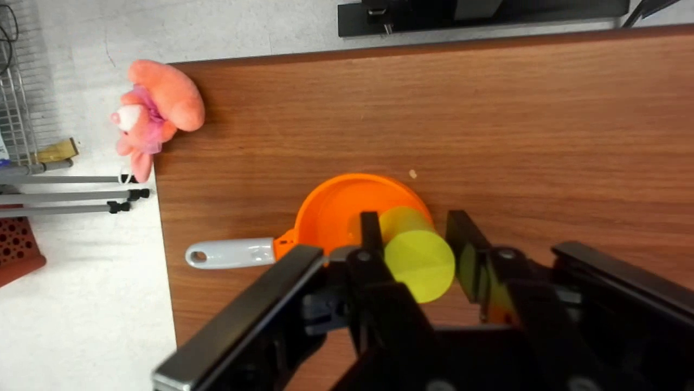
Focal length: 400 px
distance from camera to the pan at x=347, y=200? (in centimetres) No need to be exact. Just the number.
26
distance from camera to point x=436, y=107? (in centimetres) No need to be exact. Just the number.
25
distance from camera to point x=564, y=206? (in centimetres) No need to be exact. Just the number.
25
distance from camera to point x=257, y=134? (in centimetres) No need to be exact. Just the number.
28
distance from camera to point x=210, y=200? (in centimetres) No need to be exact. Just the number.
30
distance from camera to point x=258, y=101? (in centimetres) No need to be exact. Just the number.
27
